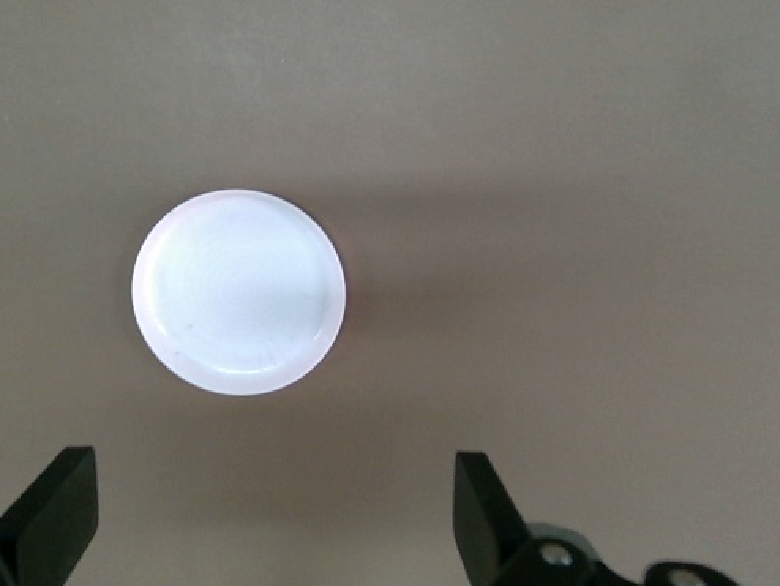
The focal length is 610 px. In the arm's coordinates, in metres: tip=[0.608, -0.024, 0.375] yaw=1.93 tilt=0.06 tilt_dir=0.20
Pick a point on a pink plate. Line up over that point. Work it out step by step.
Pink plate: pixel (239, 293)
Going straight down, the gripper lands at: (308, 237)
Offset right in the image ≈ -0.063 m
Offset up in the image ≈ -0.050 m
Image right, in the arm's axes = (cos(yaw), sin(yaw)) = (cos(1.93), sin(1.93)) = (-0.352, 0.936)
Image up, in the arm's axes = (-sin(yaw), cos(yaw)) = (-0.936, -0.352)
Move = offset right × image right + offset up × image up = -0.063 × (-0.352, 0.936) + (-0.050) × (-0.936, -0.352) = (0.069, -0.041) m
Goal = tip + move = (0.608, -0.024) + (0.069, -0.041) = (0.677, -0.065) m
Length of the move = √(0.069² + (-0.041)²) = 0.080 m
Lined up already (within 0.02 m)? 0.080 ≥ 0.02, so no
